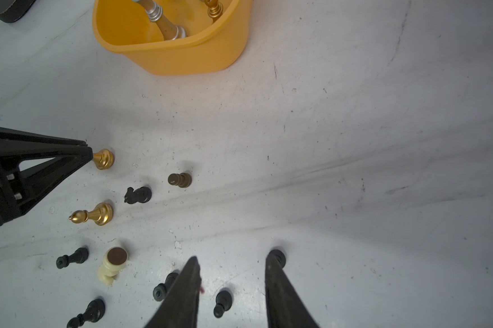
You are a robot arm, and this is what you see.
fingertip move to the glossy yellow-orange plastic storage box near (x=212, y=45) (metres; use signs: + is left and up and forward): [0.018, 0.097, 0.133]
the brown pawn near (x=180, y=179) forward distance from tips along the gripper's axis (metres): 0.100
the small black pawn near (x=79, y=256) along-axis offset from the jaw tips (metres): 0.089
